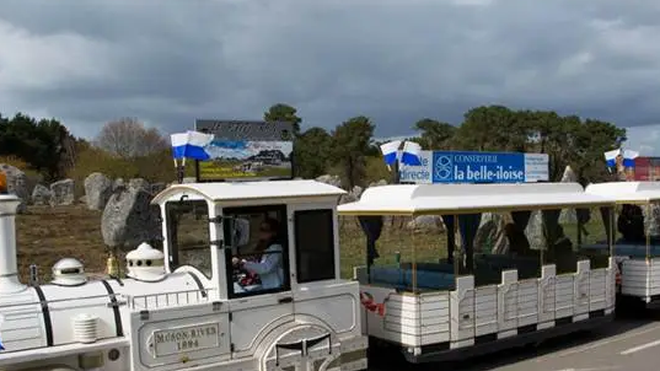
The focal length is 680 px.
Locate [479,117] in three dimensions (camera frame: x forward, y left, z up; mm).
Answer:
(43664, -9168, 4193)

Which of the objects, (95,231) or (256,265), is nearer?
(256,265)

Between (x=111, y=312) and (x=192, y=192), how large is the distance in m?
1.44

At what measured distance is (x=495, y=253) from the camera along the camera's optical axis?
997 centimetres

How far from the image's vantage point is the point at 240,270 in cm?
675

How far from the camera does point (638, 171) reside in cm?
1450

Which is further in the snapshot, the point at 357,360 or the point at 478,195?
the point at 478,195

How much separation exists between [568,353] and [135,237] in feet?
43.7

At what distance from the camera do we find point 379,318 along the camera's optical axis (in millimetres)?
8739

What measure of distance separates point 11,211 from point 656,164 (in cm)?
1308

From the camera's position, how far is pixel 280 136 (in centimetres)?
767

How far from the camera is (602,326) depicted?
38.4 feet

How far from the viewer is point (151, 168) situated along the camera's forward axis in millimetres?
48475

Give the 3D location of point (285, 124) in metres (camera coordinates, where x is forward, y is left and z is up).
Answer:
(7.85, 0.52, 0.69)

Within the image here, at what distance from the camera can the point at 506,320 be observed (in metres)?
9.22

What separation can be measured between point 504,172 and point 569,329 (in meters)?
2.43

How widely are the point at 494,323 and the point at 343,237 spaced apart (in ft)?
8.05

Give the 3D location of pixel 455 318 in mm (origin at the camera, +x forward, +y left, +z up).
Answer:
(8574, -1525, -1646)

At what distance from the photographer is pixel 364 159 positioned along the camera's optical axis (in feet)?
155

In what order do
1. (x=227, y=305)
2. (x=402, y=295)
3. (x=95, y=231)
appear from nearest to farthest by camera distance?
(x=227, y=305) → (x=402, y=295) → (x=95, y=231)

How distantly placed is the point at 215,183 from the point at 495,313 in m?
4.29

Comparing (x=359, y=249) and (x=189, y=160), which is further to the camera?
(x=359, y=249)

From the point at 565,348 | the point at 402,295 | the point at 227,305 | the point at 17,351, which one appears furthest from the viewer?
the point at 565,348
